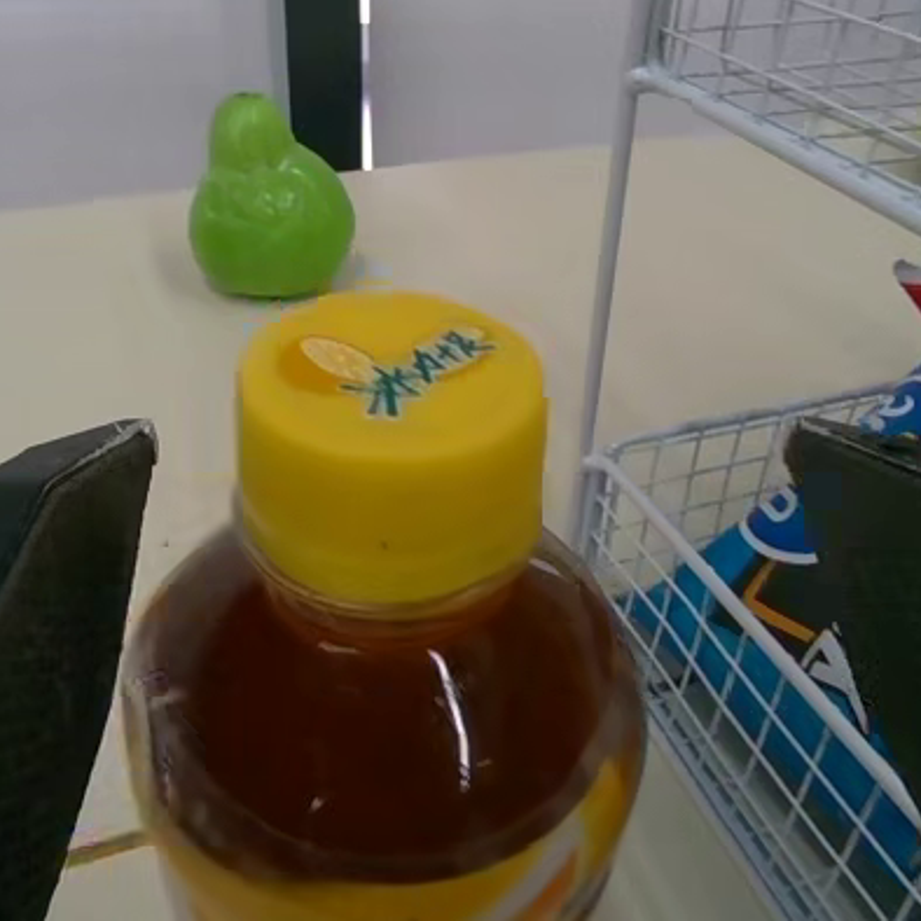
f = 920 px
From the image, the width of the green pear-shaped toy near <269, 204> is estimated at 7.1 cm.
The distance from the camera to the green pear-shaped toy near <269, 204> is 39.8 cm.
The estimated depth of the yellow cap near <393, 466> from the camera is 6.9 cm.
